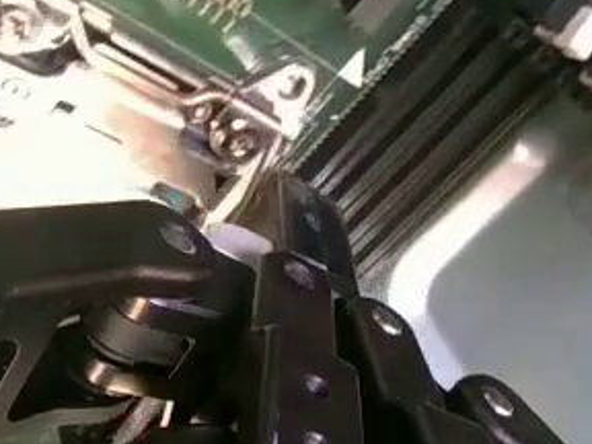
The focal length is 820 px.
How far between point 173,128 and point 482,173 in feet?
0.273

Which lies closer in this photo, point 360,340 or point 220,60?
point 360,340

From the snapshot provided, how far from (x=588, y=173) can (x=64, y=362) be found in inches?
4.88

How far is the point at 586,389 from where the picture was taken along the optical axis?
16.7 cm

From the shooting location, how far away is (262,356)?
0.300ft

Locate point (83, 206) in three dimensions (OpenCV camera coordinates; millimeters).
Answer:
(-27, -2, 104)

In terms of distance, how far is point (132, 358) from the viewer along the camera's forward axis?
0.344 feet

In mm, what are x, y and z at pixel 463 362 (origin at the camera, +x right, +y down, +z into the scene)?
(38, 32, 186)

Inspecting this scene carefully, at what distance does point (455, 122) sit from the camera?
0.166 m

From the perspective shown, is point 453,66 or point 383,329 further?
point 453,66

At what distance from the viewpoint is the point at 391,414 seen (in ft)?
0.319

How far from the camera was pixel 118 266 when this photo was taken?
0.096m

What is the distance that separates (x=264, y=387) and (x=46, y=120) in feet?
0.208

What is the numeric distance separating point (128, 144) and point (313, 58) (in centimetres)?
3.7

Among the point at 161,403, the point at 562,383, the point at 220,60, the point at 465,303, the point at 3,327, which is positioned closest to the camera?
the point at 3,327

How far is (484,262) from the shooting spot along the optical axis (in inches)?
7.51

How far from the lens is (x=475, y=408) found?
0.111 meters

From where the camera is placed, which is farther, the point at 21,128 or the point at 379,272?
the point at 379,272

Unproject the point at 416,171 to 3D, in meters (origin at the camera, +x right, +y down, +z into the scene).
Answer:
(0.025, -0.010, 0.172)

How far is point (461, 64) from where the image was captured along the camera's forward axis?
15.5cm

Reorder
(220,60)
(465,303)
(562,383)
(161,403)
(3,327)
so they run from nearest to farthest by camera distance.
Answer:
(3,327), (161,403), (220,60), (562,383), (465,303)

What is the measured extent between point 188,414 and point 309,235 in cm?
3.9
